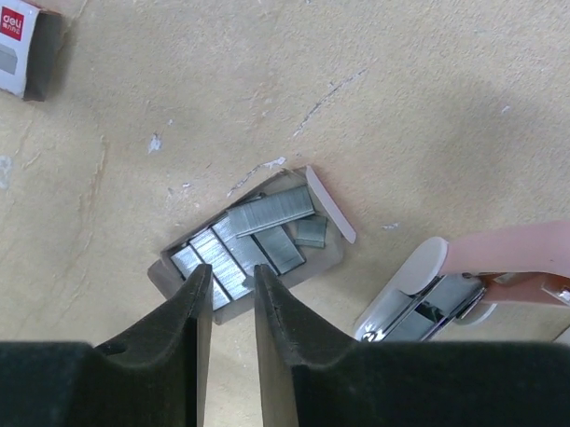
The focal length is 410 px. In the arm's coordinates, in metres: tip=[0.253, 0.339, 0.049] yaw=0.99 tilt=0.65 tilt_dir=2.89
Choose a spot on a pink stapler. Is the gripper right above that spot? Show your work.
Pink stapler: at (551, 263)
Spot straight below the gripper: (249, 246)
Error right in the picture ~ 0.089 m
Error up in the picture ~ 0.021 m (measured in the arm's xy plane; from this camera angle, the point appears below the landing spot)
Picture right, in the arm's axes = (cos(yaw), sin(yaw)) = (cos(0.99), sin(0.99)) = (0.549, 0.836)
Picture up, in the arm's axes = (-sin(yaw), cos(yaw)) = (-0.836, 0.549)
Move = error right * picture right + error up * picture up = 0.089 * (0.549, 0.836) + 0.021 * (-0.836, 0.549) = (0.031, 0.086) m
New position = tip + move = (0.253, 0.339) + (0.031, 0.086) = (0.284, 0.425) m
Length of the move = sqrt(0.031**2 + 0.086**2) = 0.091 m
Lined up (within 0.02 m)? 0.091 >= 0.02, so no
